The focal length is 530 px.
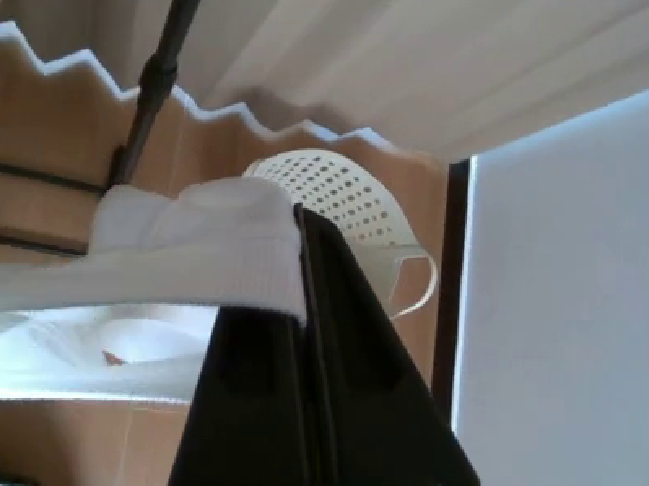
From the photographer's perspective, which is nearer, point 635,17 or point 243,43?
point 635,17

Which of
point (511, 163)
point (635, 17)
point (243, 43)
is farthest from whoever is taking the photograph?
point (511, 163)

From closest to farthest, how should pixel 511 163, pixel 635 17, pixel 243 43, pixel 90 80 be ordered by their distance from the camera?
pixel 635 17 < pixel 243 43 < pixel 90 80 < pixel 511 163

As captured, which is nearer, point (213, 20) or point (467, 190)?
point (213, 20)

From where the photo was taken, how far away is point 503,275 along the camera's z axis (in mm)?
1474

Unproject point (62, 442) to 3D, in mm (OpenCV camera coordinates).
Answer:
(-606, 466, 1152)

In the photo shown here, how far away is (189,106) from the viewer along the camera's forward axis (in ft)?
4.630

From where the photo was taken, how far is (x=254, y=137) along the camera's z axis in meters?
1.486

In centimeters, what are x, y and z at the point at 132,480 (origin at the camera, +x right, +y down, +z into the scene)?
(-45.6, 56.9, 120.6)

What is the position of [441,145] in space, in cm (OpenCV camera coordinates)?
(33.0, -27.8, 158.2)

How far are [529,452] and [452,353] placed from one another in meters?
0.342

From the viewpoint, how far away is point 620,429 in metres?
1.139

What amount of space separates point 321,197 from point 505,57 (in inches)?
20.68

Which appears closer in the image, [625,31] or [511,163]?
[625,31]

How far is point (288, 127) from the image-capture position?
1.535 m

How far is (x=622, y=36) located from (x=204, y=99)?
91.3 cm

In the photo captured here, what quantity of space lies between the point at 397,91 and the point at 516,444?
895 millimetres

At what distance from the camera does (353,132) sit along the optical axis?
153.5cm

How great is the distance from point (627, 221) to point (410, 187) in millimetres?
603

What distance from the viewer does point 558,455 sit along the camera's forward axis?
1244 millimetres

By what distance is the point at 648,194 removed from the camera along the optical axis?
1.176 m

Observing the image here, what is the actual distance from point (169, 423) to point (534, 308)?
0.941m

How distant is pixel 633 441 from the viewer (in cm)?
111.3
